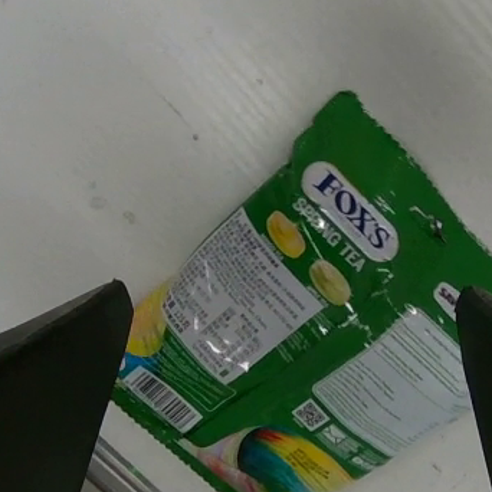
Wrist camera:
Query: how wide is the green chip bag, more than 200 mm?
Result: Nope
